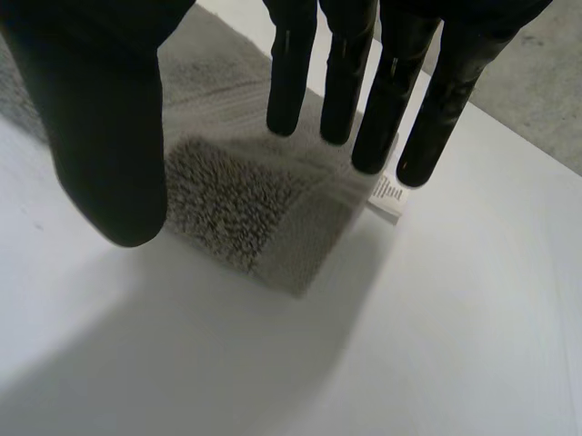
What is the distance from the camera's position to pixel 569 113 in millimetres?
507

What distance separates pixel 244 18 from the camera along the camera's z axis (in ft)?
1.254

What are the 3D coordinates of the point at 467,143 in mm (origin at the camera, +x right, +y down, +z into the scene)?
(209, -84, 414)

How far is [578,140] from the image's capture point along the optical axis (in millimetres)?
514

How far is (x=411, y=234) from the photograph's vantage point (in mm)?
235

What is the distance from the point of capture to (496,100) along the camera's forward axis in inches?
21.37

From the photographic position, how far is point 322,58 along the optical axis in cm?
41.6

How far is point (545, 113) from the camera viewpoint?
1.706ft

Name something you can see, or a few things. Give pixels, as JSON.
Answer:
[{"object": "towel", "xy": [235, 200]}, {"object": "small white label", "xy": [386, 198]}]

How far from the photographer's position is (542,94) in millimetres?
513

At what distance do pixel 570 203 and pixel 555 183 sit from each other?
46mm

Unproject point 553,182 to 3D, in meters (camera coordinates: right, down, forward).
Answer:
(0.338, -0.042, 0.451)

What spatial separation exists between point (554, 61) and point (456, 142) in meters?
0.240
